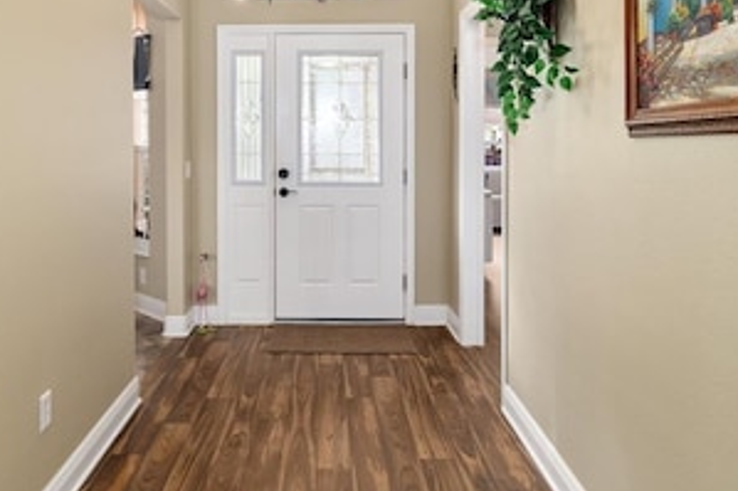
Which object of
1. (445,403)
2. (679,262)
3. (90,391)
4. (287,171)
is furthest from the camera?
(287,171)

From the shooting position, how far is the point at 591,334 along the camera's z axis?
2218 millimetres

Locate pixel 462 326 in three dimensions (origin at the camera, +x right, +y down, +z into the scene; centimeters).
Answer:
(55, 46, 427)

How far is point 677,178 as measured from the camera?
165cm

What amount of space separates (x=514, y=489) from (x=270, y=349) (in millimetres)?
1880

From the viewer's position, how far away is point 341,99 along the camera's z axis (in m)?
4.41

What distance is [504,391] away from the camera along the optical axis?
126 inches

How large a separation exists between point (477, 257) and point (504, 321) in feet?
3.16

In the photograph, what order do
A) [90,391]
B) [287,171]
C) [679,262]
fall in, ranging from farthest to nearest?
1. [287,171]
2. [90,391]
3. [679,262]

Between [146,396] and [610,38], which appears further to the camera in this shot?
[146,396]

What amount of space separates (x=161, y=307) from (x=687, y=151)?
3.81m

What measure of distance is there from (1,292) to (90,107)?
2.94 feet

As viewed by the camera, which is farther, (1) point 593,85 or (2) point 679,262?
(1) point 593,85

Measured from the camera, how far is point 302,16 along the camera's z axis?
14.0ft

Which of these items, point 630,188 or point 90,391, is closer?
point 630,188

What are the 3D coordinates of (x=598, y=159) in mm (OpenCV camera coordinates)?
(700, -277, 2126)

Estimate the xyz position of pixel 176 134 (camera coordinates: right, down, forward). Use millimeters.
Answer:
(-1220, -709, 4137)

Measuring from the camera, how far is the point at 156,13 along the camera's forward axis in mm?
3853

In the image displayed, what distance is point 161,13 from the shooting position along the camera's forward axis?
3815 millimetres

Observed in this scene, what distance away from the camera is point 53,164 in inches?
84.0

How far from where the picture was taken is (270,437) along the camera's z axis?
9.55 feet

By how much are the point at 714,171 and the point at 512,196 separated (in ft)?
5.25

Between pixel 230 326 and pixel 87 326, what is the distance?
6.53 feet
